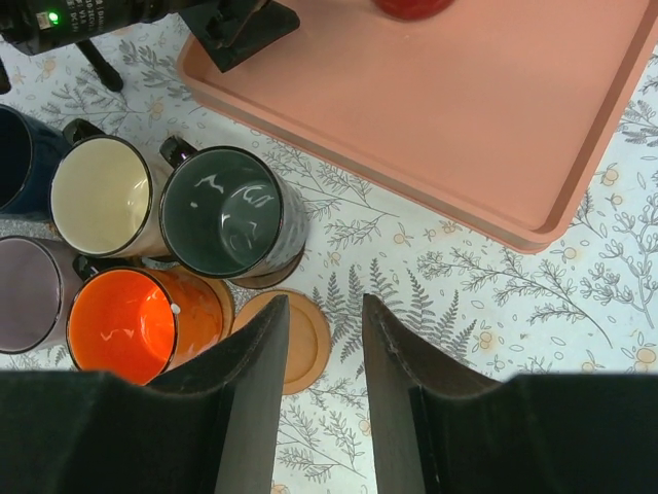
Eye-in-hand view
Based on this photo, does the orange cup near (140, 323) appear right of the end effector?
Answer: no
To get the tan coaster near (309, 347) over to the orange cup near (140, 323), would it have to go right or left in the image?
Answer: left
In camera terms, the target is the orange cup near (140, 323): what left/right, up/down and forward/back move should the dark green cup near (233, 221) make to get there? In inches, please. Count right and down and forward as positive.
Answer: -3, +4, +0
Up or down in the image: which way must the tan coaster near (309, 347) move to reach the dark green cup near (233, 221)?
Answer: up
